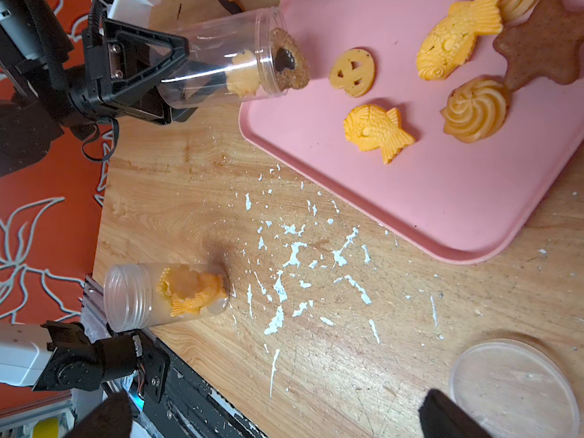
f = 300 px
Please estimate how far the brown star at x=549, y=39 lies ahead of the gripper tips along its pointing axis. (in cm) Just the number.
15.0
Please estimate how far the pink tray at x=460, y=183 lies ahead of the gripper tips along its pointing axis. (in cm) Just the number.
15.2
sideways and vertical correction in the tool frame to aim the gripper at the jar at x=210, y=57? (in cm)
left by 6.6 / up by 10.1
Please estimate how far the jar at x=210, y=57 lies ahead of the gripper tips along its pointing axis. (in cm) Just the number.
26.5
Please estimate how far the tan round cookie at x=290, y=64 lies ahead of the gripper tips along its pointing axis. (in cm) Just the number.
26.5
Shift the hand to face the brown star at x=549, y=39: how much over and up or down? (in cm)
right by 16.3 / up by 10.6
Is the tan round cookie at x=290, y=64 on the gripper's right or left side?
right
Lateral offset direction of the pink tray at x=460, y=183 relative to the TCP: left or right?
right
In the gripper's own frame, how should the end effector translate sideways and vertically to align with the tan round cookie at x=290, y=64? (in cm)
right by 1.1 / up by 9.6
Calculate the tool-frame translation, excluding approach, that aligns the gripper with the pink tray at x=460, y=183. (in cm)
right by 13.3 / up by 2.1
